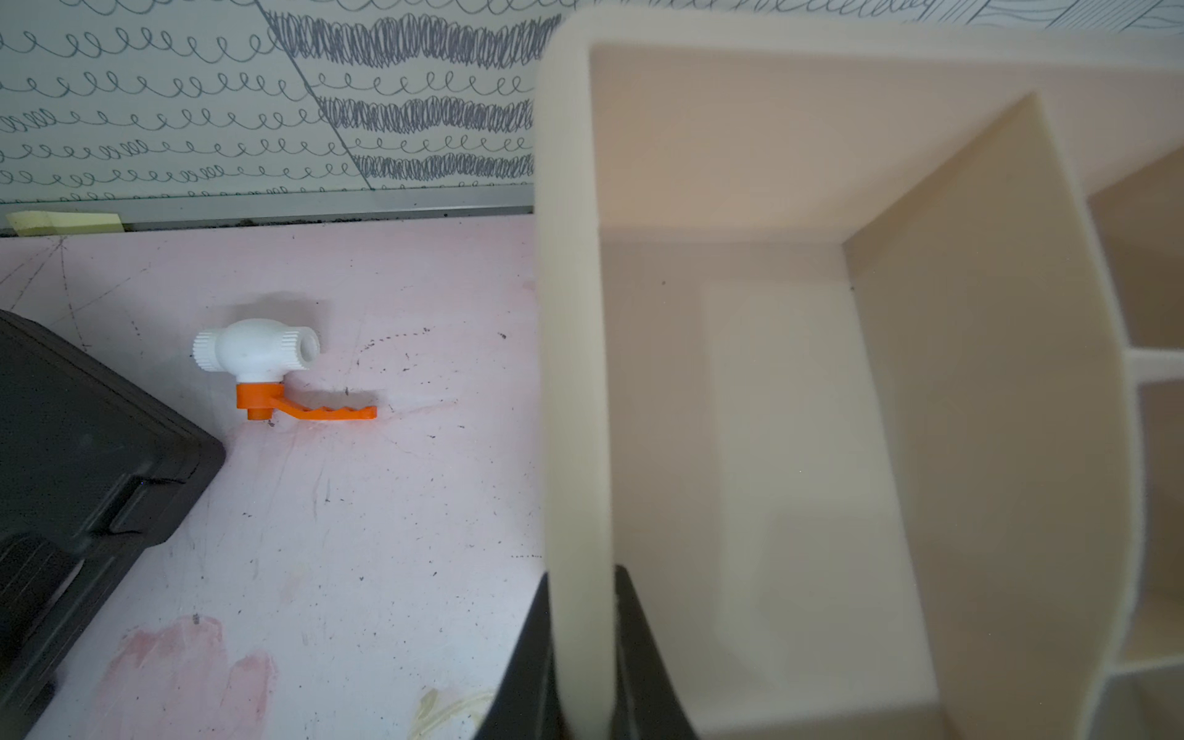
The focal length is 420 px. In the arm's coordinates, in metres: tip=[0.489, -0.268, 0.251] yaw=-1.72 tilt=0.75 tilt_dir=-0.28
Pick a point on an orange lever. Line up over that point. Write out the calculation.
Orange lever: pixel (261, 396)
Spot straight below the gripper: (584, 594)
Offset right in the image ~ -0.206 m
Offset up in the image ~ 0.080 m
Image right, in the arm's axes = (cos(yaw), sin(yaw)) = (cos(-1.72), sin(-1.72)) = (-0.149, -0.989)
Image up, in the arm's axes = (-sin(yaw), cos(yaw)) = (0.989, -0.149)
Move = offset right * image right + offset up * image up = -0.206 * (-0.149, -0.989) + 0.080 * (0.989, -0.149) = (0.110, 0.192) m
New position = tip + move = (0.489, -0.268) + (0.110, 0.192) = (0.599, -0.076) m
Distance to move = sqrt(0.110**2 + 0.192**2) = 0.221 m
Lined up already (within 0.02 m)? 0.221 >= 0.02, so no
